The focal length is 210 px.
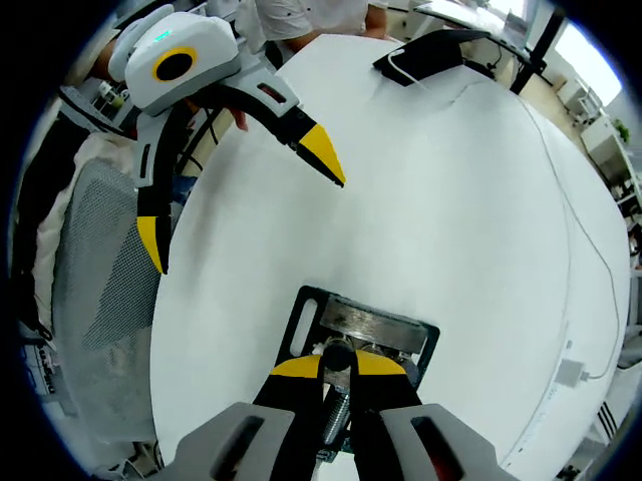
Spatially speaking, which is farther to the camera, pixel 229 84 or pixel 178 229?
pixel 178 229

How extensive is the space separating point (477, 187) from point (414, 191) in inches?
3.40

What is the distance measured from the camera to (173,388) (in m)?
0.179

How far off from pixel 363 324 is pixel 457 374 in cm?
13.3

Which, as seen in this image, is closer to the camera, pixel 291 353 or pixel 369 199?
pixel 291 353

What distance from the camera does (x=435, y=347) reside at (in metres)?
0.174

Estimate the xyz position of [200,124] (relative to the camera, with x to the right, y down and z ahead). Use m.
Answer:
(-0.884, -0.864, 1.023)

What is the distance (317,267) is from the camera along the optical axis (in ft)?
0.639

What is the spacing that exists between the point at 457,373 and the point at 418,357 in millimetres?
56

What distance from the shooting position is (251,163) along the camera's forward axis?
221 mm

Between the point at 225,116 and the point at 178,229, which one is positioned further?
the point at 225,116

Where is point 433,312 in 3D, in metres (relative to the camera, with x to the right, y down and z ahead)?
(0.095, 0.055, 0.180)

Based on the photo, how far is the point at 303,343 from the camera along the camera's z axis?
18.2cm

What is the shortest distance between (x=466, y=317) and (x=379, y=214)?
0.136 meters

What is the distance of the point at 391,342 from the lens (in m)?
0.138

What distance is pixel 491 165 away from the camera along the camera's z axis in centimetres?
20.3

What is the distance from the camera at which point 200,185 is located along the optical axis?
222 mm

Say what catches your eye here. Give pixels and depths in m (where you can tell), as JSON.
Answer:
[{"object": "black rubber stopper", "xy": [338, 353], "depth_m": 0.118}, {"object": "mesh chair", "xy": [85, 291]}, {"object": "vise", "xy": [373, 325], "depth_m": 0.142}]
